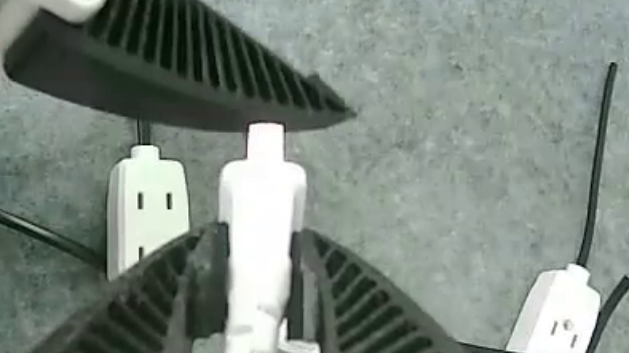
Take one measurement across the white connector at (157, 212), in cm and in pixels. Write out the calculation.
Physical span: about 3.2 cm
Edges: (107, 212), (189, 212)
Span in the image = 189 - 107 = 82 px
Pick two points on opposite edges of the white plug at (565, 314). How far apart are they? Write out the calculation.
Physical span: about 3.3 cm
Edges: (526, 302), (594, 324)
Span in the image = sqrt((594 - 526)^2 + (324 - 302)^2) = 71 px
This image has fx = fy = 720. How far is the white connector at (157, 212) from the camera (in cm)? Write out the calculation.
Depth = focal length * physical span / span in the image = 720 * 3.2 / 82 = 28.1 cm
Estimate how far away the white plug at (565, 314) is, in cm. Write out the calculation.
Depth = focal length * physical span / span in the image = 720 * 3.3 / 71 = 33.5 cm
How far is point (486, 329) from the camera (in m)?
0.352
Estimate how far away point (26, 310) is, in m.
0.285
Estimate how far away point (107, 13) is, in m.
0.118
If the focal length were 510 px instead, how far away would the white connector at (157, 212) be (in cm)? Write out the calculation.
Depth = focal length * physical span / span in the image = 510 * 3.2 / 82 = 19.9 cm
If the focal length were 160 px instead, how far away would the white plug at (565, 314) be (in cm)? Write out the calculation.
Depth = focal length * physical span / span in the image = 160 * 3.3 / 71 = 7.4 cm
